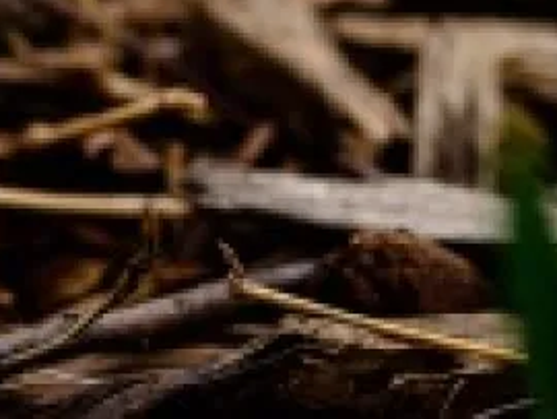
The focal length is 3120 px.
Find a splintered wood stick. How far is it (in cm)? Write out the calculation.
Position in the image: (362, 320)
Opposite edges: (227, 279), (522, 362)
Size in the image = √((522 − 227)² + (362 − 279)²) = 306 px
Real size ≈ 5.1 cm
Distance = focal length × real size / size in the image = 3120 × 5.1 / 306 = 52.0 cm
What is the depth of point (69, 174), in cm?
59.9
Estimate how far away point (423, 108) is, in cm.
61.3
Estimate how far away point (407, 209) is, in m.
0.563
